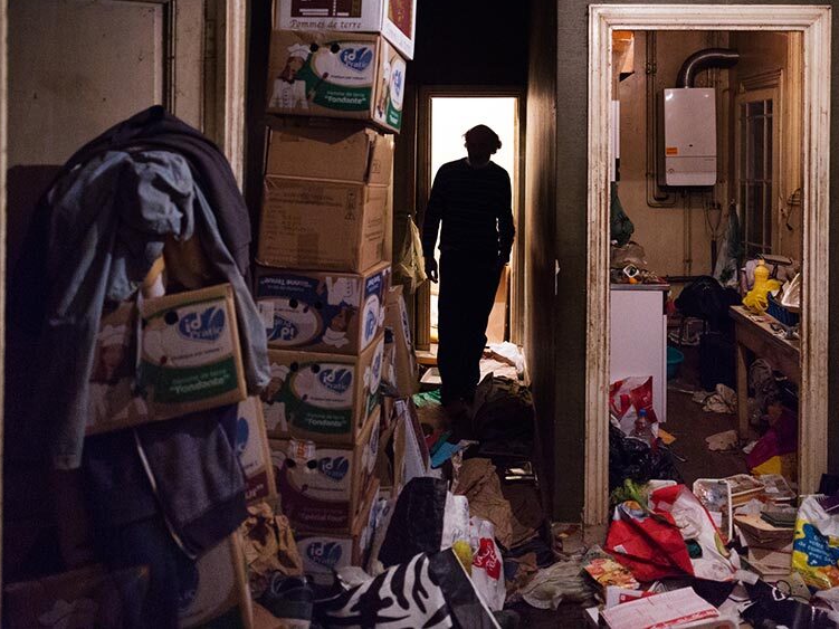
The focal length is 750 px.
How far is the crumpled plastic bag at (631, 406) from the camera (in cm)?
398.6
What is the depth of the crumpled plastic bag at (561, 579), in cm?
261.3
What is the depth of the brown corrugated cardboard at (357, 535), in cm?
234.0
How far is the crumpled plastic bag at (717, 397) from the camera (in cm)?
488.3
